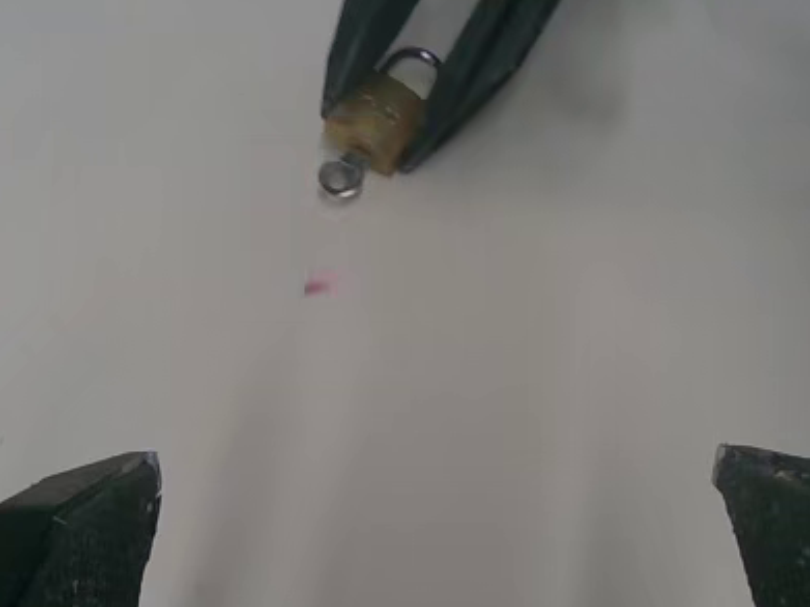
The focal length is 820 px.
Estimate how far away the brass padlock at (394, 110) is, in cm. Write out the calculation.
Physical size ≈ 1.9 cm
Edges: (360, 90), (419, 124)
Size in the image = sqrt((419 - 360)^2 + (124 - 90)^2) = 68 px
Distance from the camera = focal length * physical size / size in the image = 820 * 1.9 / 68 = 22.9 cm
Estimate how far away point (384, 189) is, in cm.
22.5
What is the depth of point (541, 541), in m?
0.17
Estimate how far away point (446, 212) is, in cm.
21.9
